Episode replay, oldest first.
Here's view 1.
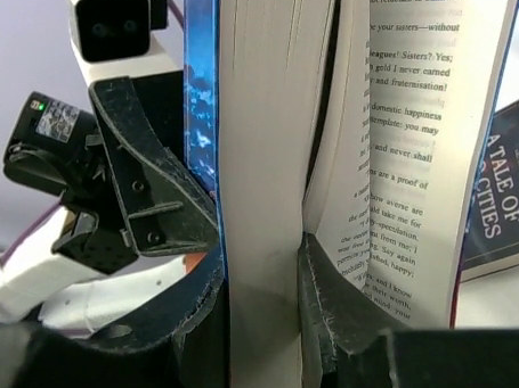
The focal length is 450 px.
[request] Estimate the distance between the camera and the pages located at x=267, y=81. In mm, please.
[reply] 100 mm
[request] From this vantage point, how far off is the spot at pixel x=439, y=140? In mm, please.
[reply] 130 mm
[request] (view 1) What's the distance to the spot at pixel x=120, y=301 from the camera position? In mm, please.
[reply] 506 mm
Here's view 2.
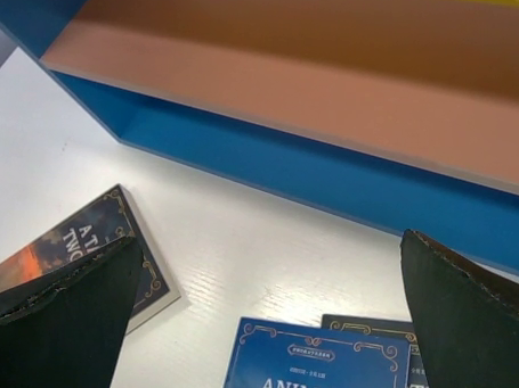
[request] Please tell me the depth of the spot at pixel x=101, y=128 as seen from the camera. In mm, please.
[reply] 551 mm
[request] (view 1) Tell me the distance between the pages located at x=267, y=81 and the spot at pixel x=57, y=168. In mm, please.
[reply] 268 mm
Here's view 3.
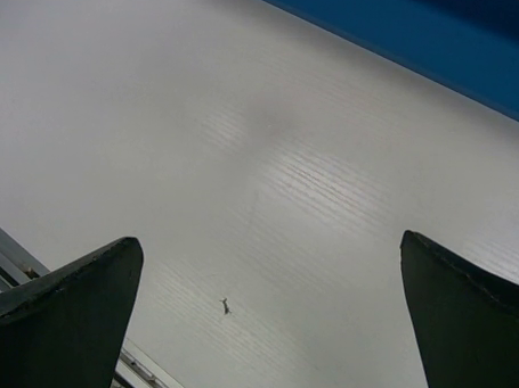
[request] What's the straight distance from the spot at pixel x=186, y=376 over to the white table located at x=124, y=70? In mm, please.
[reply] 284 mm
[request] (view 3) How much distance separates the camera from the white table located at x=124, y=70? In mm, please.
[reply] 437 mm
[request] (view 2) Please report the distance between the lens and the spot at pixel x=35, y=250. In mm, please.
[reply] 473 mm
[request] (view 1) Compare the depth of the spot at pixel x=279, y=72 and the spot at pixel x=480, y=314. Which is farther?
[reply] the spot at pixel x=480, y=314
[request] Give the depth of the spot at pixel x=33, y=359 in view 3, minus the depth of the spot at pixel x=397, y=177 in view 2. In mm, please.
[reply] -314 mm
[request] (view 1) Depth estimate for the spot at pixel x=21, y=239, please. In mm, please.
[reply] 478 mm
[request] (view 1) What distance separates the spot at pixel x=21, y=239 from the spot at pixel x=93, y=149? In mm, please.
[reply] 212 mm
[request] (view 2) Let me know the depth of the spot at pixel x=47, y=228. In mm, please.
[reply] 501 mm
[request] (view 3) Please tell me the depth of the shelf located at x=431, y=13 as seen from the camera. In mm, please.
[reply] 352 mm
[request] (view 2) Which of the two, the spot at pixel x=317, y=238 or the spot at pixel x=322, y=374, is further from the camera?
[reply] the spot at pixel x=317, y=238
